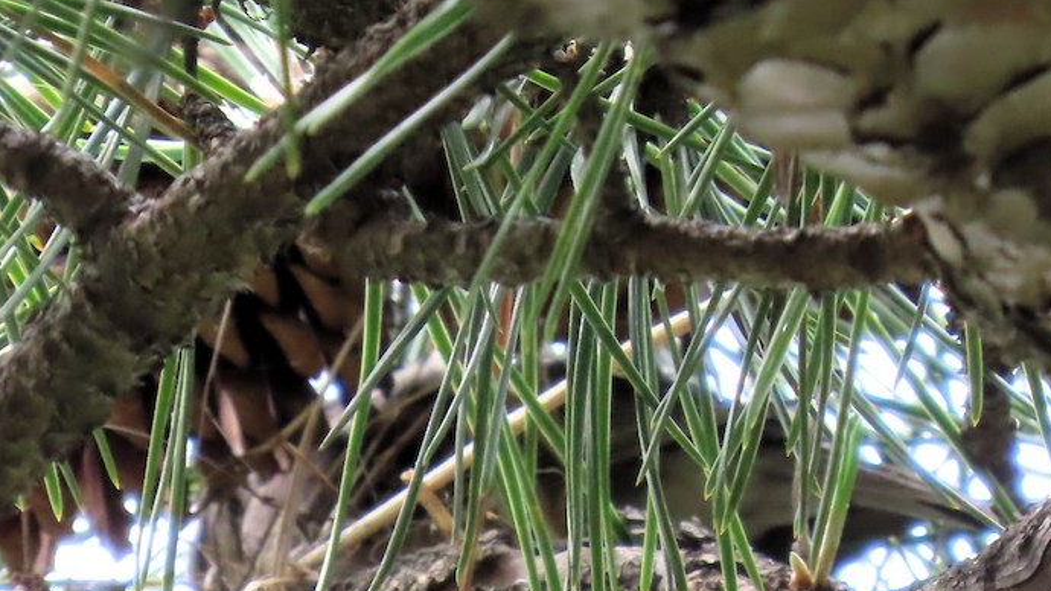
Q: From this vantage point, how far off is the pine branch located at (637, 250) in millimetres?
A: 469
